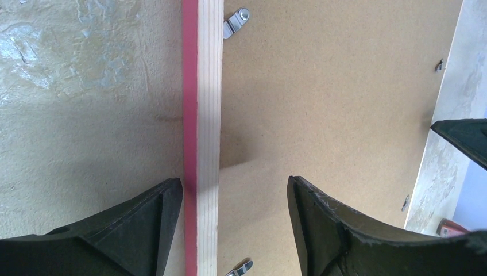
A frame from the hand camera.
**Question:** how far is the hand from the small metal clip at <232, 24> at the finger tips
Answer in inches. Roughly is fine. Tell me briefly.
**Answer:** I'd put it at 3in.

